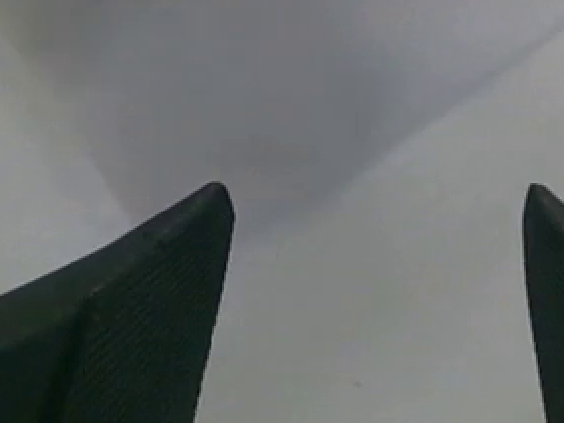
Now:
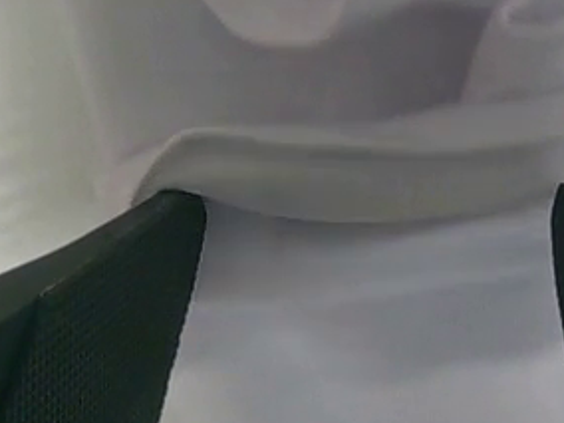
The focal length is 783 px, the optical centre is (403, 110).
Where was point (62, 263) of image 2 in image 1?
on the gripper
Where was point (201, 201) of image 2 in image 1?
on the gripper
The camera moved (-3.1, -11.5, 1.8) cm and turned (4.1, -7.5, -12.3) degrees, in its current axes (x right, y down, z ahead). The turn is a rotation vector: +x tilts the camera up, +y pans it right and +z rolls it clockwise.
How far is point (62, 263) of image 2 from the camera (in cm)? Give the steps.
Match in image 1: it moves with the camera, so can't triangulate
Estimated depth ~ 10.1 cm
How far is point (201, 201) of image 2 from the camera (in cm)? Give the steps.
Match in image 1: it moves with the camera, so can't triangulate
Estimated depth ~ 14.7 cm
